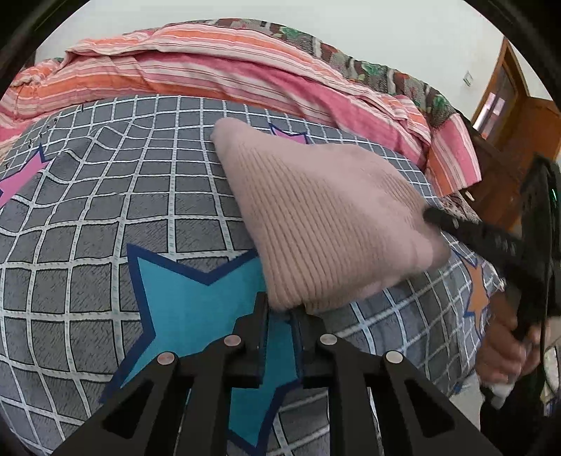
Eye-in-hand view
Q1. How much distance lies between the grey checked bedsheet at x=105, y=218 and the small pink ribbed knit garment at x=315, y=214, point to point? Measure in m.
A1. Around 0.167 m, point to point.

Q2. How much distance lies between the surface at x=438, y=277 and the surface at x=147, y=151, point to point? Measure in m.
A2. Around 0.411 m, point to point.

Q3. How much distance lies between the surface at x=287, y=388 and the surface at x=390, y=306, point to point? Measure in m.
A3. Around 0.115 m, point to point.

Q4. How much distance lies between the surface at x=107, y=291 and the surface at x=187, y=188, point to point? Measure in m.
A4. Around 0.124 m, point to point.

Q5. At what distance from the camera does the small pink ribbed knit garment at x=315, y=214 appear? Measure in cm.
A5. I'd estimate 14.0 cm.

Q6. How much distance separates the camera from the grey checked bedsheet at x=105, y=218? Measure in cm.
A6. Depth: 13.5 cm.

